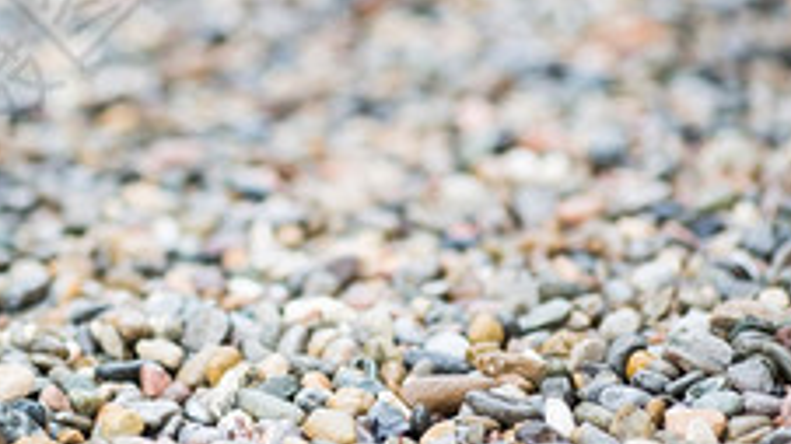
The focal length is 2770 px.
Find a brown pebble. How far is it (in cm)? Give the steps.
Pixel: (442, 389)
Endpoints: (400, 393), (491, 382)
Span in the image = √((491 - 400)² + (393 - 382)²) = 92 px
Real span ≈ 3.9 cm
Depth = focal length × real span / span in the image = 2770 × 3.9 / 92 = 117.4 cm
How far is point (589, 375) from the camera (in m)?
1.195
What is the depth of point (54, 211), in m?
1.487
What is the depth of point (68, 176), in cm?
154.4
